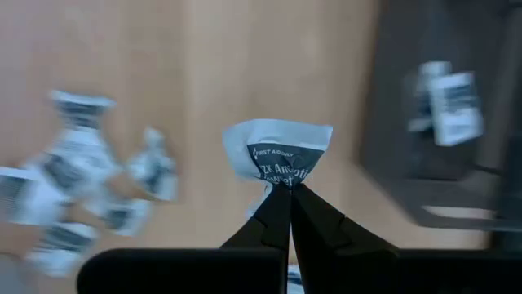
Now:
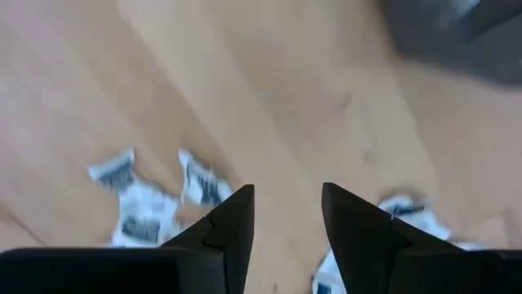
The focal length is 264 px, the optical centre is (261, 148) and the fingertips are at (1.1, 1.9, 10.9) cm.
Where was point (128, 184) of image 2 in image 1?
[82, 126]
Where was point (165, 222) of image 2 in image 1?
[94, 181]
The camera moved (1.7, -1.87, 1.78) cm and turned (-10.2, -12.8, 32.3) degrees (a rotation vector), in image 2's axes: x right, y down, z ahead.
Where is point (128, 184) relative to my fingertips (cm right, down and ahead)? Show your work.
Match in image 1: (82, 126)
Lens distortion: small
With the camera's turn undone = (82, 126) rotated by (10.2, 12.8, -32.3) degrees = (157, 159)
Disparity in x = 157 - 128 = 29 px
Pixels from centre = 157 - 261 = -104 px
Depth = (focal length * move right - pixels from centre * move ahead) / disparity = (264 * 1.7 - (-104) * 1.78) / 29 = (448.8 - (-185.12)) / 29 = 633.92 / 29 = 21.9 cm
Right of the camera ~ -11.2 cm
Down from the camera ~ 3.0 cm
Offset = (right, down, depth) - fingertips = (-11.2, 3.0, 21.9) - (1.1, 1.9, 10.9) = (-12.3, 1.1, 11.0) cm
Between the fingers? no
